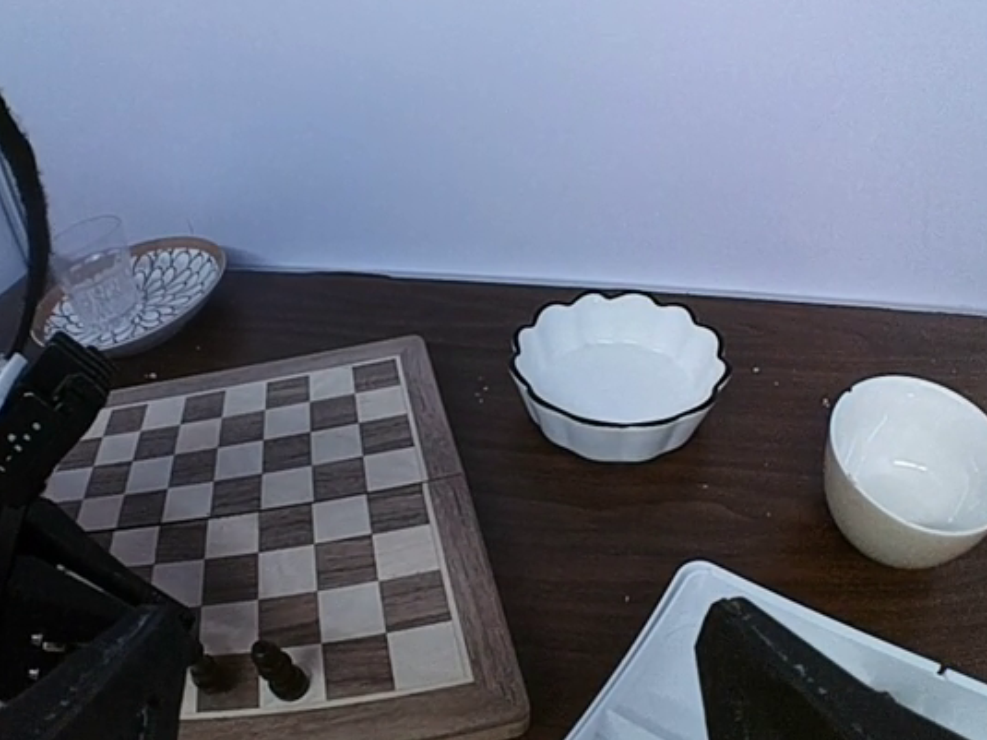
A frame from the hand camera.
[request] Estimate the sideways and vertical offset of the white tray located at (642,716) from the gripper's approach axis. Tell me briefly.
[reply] The gripper should go 8.6 centimeters right and 15.3 centimeters down.
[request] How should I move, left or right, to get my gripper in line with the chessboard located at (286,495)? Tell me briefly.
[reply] Easy: left.
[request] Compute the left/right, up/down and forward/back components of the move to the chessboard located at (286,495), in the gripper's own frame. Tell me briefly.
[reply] Go 8.5 centimeters left, 14.1 centimeters down and 20.4 centimeters forward.
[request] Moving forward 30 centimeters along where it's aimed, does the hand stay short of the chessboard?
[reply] No
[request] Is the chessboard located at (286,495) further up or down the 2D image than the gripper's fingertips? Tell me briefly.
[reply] In the 2D image, the chessboard located at (286,495) appears further up.
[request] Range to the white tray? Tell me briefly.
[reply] About 21.5 centimeters from the camera.
